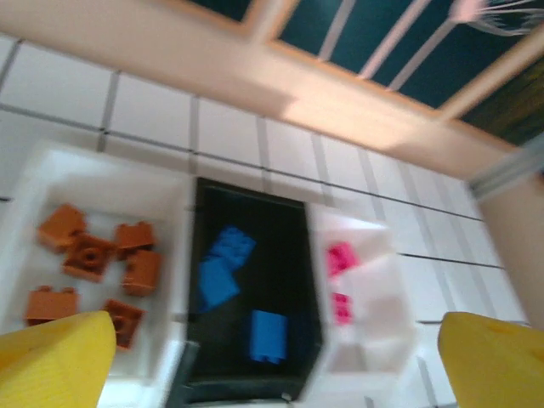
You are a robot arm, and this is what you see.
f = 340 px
[request] A point one quarter of the way from the blue lego @ (269, 326) toward the orange-brown lego @ (48, 305) lies on which side of the blue lego @ (269, 326), left or right?
[a] right
[b] left
[reply] [b] left
[request] Which side should I shove the orange-brown lego @ (48, 305) from, right or left, so it slides out of the frame across the closer side edge?
[a] left
[b] right
[reply] [b] right
